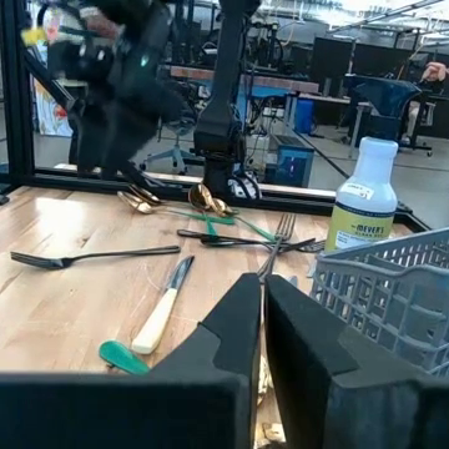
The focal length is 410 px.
Give the fingertip-relative position of the cream-handled knife, gripper frame.
For the jaws to reach the cream-handled knife, they need to travel 3.1 inches to the left, 6.5 inches down and 7.9 inches forward.
